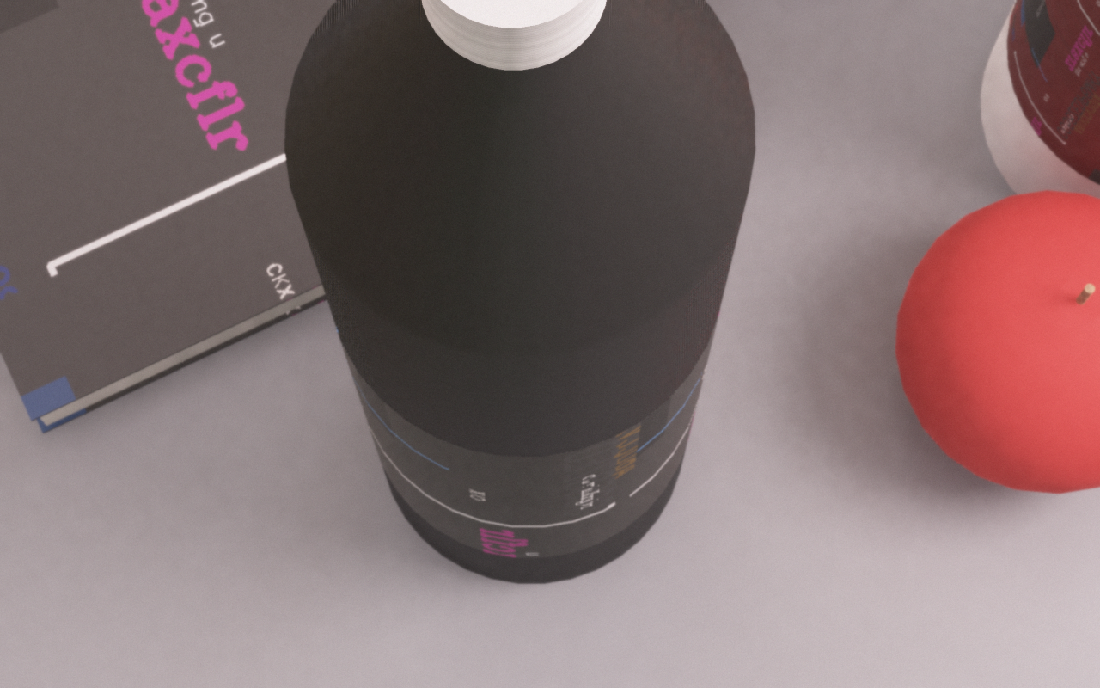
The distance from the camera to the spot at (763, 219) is 65.0 centimetres.
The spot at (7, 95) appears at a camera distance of 64.5 centimetres.
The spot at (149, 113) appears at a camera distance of 64.3 centimetres.
